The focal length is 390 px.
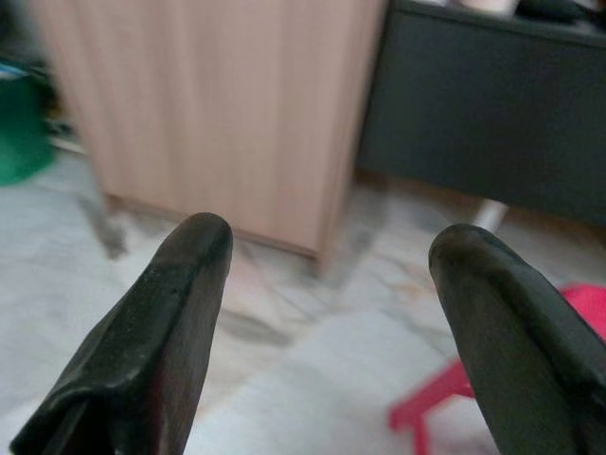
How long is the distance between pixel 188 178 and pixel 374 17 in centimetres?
47.3

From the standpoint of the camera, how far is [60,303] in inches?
31.04

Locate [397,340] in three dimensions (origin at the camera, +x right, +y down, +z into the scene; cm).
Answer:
(19.5, 24.2, 80.3)

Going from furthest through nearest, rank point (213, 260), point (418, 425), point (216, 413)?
point (216, 413)
point (418, 425)
point (213, 260)

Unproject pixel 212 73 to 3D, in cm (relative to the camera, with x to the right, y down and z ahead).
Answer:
(-15.3, -25.3, 63.3)

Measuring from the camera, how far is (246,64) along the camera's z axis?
60.6cm

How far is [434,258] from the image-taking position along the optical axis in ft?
0.340

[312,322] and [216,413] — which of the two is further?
[312,322]

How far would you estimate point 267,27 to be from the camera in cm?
55.8

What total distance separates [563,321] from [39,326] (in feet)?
3.018

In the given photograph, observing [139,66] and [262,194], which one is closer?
[139,66]

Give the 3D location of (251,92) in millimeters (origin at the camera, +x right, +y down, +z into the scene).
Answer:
(-89, -222, 636)

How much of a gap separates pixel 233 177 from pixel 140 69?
0.251 meters

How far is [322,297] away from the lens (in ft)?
2.824

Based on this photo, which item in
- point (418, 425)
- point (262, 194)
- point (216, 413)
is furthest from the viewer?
point (262, 194)

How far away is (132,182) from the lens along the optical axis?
86.1 cm

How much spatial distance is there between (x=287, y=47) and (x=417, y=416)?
23.35 inches

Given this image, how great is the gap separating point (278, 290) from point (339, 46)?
521mm

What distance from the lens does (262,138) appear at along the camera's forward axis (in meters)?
0.690

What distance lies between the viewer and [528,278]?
0.236 ft

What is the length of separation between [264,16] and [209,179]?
0.348 meters

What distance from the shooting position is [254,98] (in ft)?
2.102

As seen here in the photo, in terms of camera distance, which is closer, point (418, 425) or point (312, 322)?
point (418, 425)
